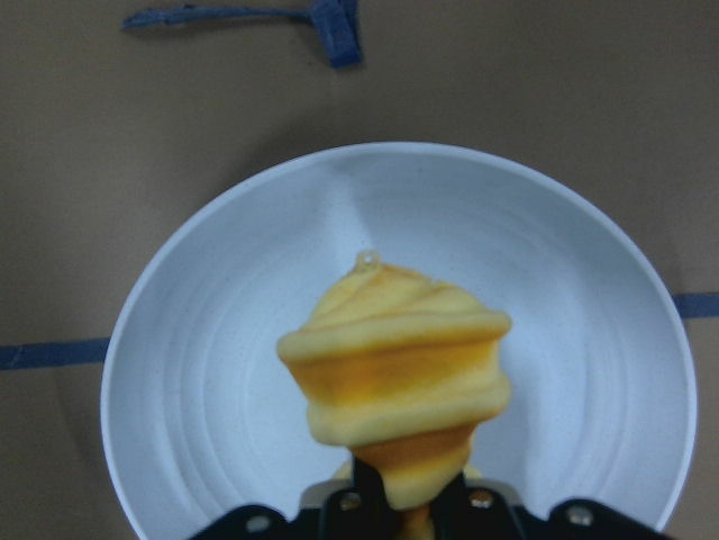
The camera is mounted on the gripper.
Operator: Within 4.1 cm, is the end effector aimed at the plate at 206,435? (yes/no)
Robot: no
